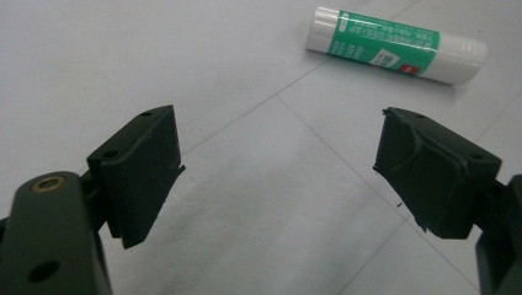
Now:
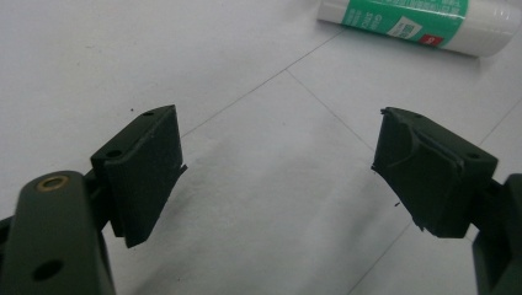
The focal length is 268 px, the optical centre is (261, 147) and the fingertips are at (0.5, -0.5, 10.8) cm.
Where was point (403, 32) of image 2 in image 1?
[383, 62]
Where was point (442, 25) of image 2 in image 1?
[418, 56]
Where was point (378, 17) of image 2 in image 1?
[360, 49]
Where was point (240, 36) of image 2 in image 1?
[235, 64]
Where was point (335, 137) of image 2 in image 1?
[320, 158]
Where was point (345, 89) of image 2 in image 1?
[330, 113]
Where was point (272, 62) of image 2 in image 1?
[264, 88]
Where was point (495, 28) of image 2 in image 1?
[464, 61]
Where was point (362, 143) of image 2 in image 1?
[344, 163]
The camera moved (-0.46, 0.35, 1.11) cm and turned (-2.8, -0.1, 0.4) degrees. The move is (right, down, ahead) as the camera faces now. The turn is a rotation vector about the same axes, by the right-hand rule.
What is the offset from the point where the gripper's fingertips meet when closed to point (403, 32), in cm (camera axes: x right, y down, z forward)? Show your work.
In image 1: (383, 62)
Lens distortion: small
Corrected for the turn = (383, 62) rotated by (2.8, 0.1, -0.4) degrees = (385, 46)
Shift in x = 385 - 403 = -18 px
Pixels from centre = 385 - 261 = 124 px
Depth = (focal length * move right - pixels from centre * move ahead) / shift = (268 * (-0.46) - 124 * 1.11) / (-18) = (-123.28 - 137.64) / (-18) = -260.92 / (-18) = 14.5 cm
Right of the camera = (x - centre x) * depth / focal length = (403 - 261) * 14.5 / 268 = 7.7 cm
Down from the camera = (y - centre y) * depth / focal length = (32 - 147) * 14.5 / 268 = -6.2 cm
Offset = (right, down, depth) - fingertips = (7.7, -6.2, 14.5) - (0.5, -0.5, 10.8) = (7.2, -5.7, 3.7) cm
Would the fingertips close on that exact spot? no
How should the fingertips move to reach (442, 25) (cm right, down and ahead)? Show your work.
In image 1: (418, 56)
Lens distortion: small
Corrected for the turn = (418, 56) rotated by (2.8, 0.1, -0.4) degrees = (421, 40)
Shift in x = 421 - 442 = -21 px
Pixels from centre = 421 - 261 = 160 px
Depth = (focal length * move right - pixels from centre * move ahead) / shift = (268 * (-0.46) - 160 * 1.11) / (-21) = (-123.28 - 177.6) / (-21) = -300.88 / (-21) = 14.3 cm
Right of the camera ~ 9.8 cm
Down from the camera ~ -6.6 cm
Offset = (right, down, depth) - fingertips = (9.8, -6.6, 14.3) - (0.5, -0.5, 10.8) = (9.3, -6.1, 3.5) cm
Would the fingertips close on that exact spot? no
